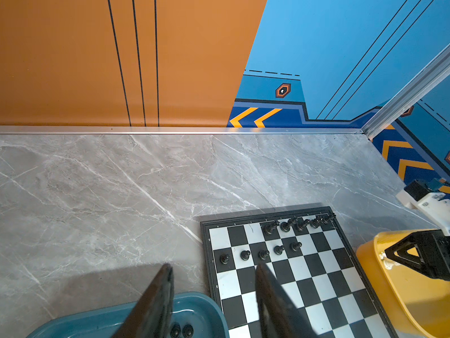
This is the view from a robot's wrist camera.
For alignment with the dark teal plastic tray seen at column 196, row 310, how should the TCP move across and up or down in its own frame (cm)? Left 2.7 centimeters and down 23.2 centimeters
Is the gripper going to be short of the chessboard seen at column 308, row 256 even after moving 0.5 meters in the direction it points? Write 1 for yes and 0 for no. 0
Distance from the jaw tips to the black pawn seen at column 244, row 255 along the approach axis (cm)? 17.5 centimeters
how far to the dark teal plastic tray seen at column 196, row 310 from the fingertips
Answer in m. 0.258 meters
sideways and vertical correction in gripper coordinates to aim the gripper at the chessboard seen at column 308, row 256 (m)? Right 0.188 meters and down 0.228 meters
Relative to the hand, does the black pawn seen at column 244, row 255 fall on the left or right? Right
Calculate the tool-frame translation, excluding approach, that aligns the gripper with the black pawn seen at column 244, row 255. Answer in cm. Right 5.7 centimeters and down 19.9 centimeters
